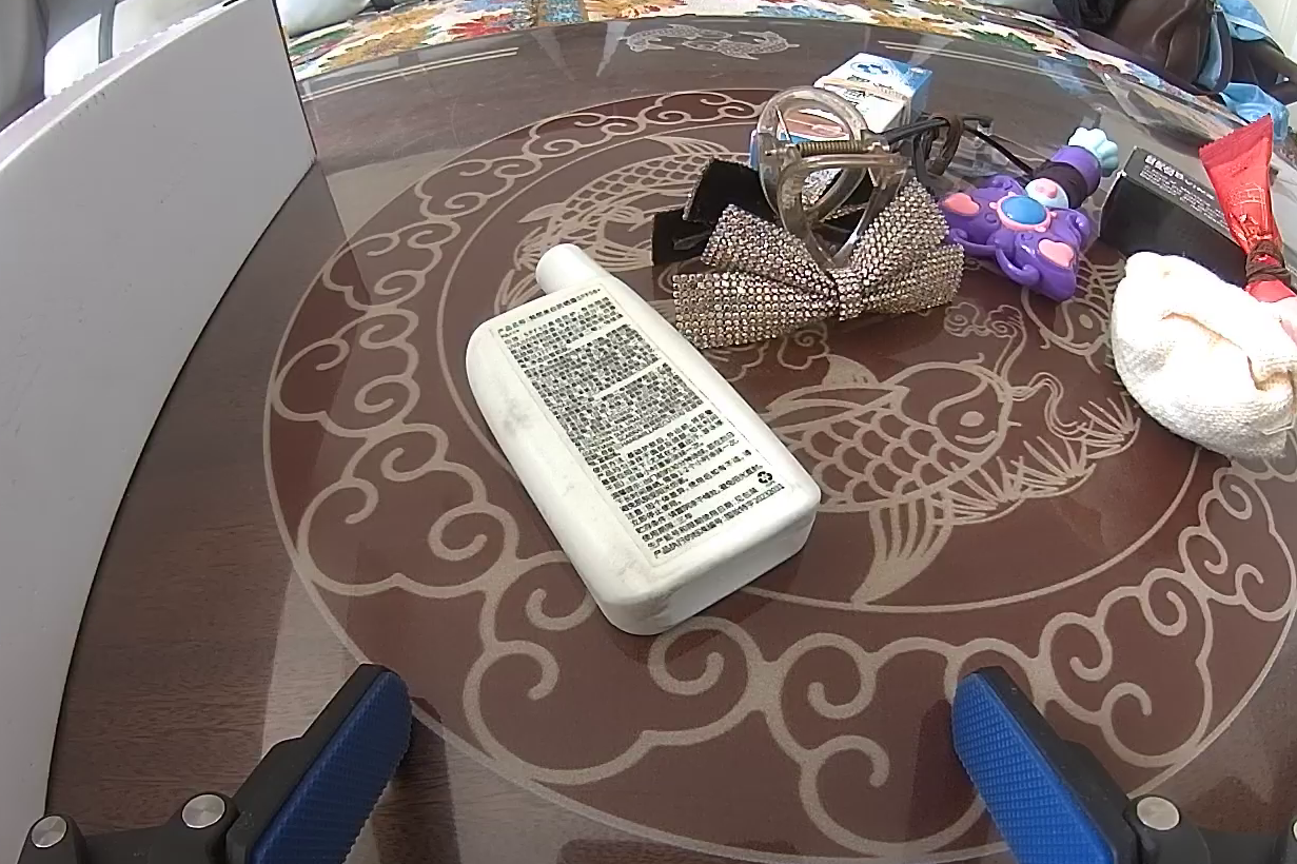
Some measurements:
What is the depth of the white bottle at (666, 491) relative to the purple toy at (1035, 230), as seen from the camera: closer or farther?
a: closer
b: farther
a
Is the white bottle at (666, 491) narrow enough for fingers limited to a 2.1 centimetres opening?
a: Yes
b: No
b
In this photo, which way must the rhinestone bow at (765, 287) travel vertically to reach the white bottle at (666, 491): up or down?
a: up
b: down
b
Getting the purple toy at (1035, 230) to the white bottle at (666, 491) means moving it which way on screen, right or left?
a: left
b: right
a
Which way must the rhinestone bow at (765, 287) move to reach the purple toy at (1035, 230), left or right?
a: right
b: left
a
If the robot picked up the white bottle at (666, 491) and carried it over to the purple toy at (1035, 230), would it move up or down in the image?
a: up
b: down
a
